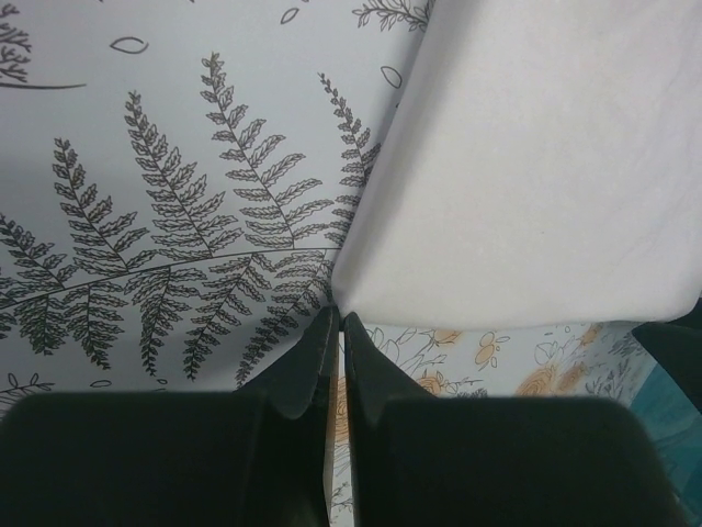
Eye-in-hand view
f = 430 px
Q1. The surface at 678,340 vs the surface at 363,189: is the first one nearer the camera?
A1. No.

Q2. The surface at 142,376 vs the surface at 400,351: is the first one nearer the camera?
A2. Yes.

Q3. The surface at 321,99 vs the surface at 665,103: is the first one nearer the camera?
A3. Yes.

